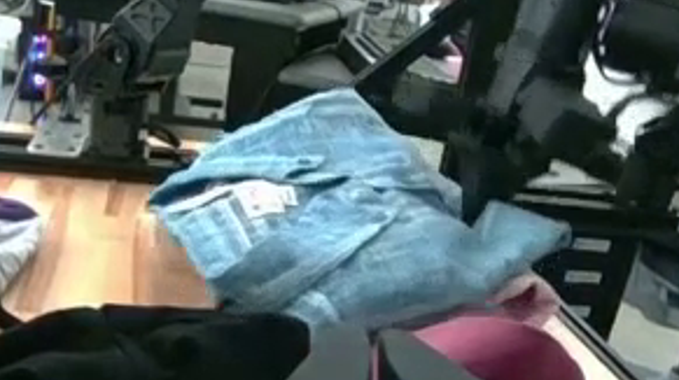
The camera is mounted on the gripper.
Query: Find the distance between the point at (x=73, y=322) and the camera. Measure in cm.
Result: 37.5 cm
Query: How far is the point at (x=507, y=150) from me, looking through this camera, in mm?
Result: 579 mm
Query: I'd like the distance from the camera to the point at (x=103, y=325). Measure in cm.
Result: 37.8 cm
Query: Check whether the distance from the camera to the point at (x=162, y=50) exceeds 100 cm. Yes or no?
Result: No
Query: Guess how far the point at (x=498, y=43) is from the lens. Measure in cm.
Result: 103.0 cm
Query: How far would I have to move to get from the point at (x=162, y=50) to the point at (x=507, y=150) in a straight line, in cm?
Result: 34.2 cm
